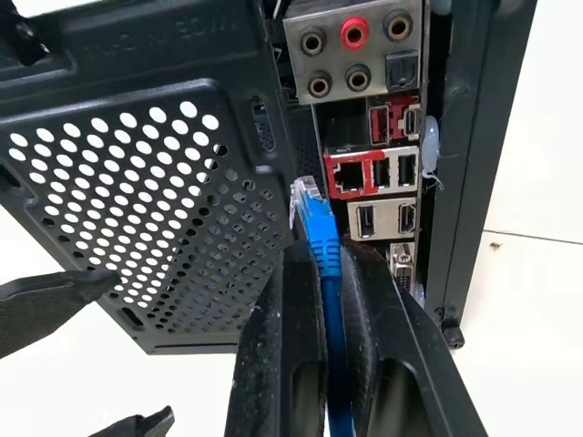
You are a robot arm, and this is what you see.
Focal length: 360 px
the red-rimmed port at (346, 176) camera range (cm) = 13.5
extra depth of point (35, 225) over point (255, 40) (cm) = 5.3
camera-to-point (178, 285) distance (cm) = 17.9
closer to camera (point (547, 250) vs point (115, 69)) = point (115, 69)
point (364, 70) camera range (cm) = 10.4
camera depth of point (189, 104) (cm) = 11.2
